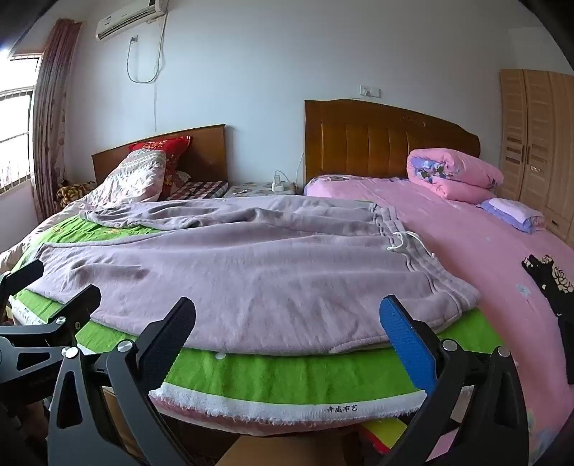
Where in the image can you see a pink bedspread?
[485, 251]

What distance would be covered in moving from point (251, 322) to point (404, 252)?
25.6 cm

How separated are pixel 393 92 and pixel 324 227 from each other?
1920mm

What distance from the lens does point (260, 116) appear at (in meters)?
1.601

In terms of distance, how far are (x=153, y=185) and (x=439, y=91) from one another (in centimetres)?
267.9

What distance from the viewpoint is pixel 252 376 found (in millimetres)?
177

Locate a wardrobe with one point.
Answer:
[538, 143]

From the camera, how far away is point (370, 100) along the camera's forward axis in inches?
60.93

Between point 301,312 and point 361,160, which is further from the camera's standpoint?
point 361,160

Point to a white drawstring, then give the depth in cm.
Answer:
(402,239), 33.9 cm

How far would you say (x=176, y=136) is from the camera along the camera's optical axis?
1592 mm

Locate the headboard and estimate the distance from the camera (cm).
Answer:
(386,139), 155.7 cm

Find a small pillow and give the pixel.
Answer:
[512, 213]

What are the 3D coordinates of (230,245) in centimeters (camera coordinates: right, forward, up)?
(-9.2, 35.8, -1.0)

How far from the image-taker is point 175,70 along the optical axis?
134.5 centimetres

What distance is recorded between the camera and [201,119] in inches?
62.19

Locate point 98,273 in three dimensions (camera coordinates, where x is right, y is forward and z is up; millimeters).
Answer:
(-314, 269, -58)

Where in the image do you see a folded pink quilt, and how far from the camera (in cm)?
(452, 176), 110.1 cm

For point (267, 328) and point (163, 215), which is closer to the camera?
point (267, 328)

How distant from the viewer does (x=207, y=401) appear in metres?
0.148

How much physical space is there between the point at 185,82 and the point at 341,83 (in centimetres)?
133.2

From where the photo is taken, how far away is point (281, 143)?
170.7cm

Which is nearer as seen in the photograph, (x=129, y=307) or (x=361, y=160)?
(x=129, y=307)
